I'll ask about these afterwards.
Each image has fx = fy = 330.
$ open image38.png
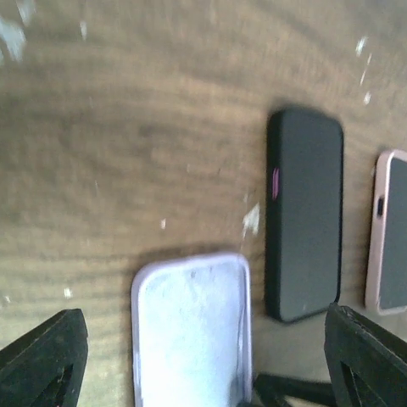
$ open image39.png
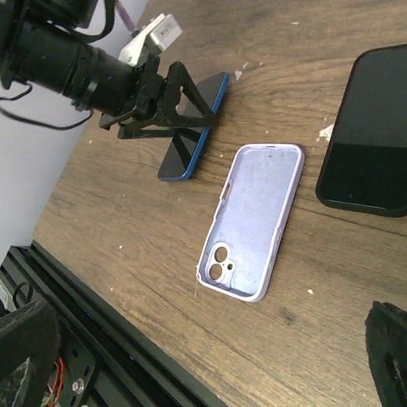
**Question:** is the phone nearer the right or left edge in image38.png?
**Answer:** right

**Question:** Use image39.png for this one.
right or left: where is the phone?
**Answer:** right

